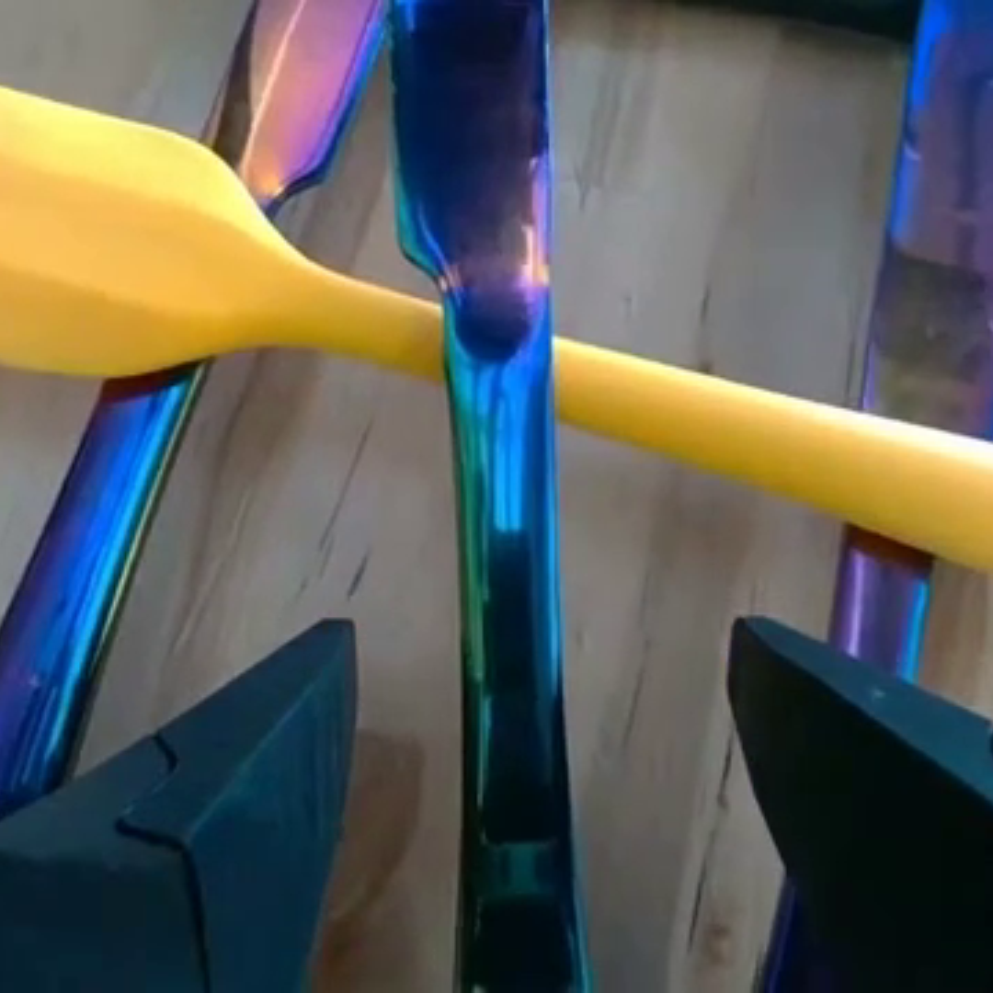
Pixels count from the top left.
down or up in the image to keep the gripper away from the shiny blue-purple iridescent utensil at 310,39?

down

So in this frame, is the gripper off to the left or the right of the shiny blue-purple iridescent utensil at 310,39?

right

Would moving the gripper ahead by 0.13 m leave its fingertips short of the shiny blue-purple iridescent utensil at 310,39?

no

Looking across the image horizontally, which side of the yellow spatula at 23,230 are the gripper fingers on?

right

Up or down in the image: which way must the yellow spatula at 23,230 move to reach the shiny blue-purple iridescent utensil at 310,39?

up

